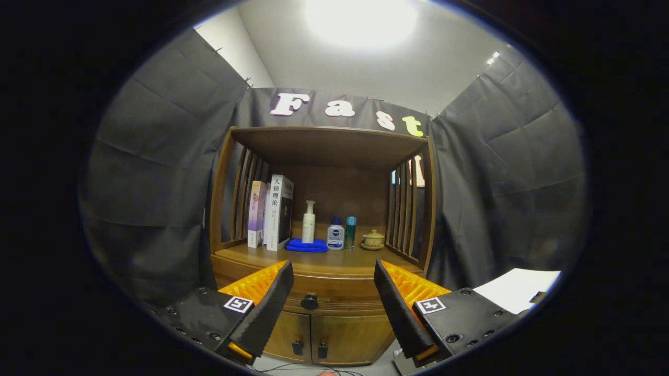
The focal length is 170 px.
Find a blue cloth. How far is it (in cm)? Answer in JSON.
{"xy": [296, 246], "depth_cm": 51.6}
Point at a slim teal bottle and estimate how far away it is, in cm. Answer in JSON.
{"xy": [349, 235], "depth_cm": 60.5}
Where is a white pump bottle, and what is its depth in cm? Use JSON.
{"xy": [310, 217], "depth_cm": 59.5}
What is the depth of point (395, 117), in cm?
147.2
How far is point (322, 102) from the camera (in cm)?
140.8
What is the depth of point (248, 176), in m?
0.53
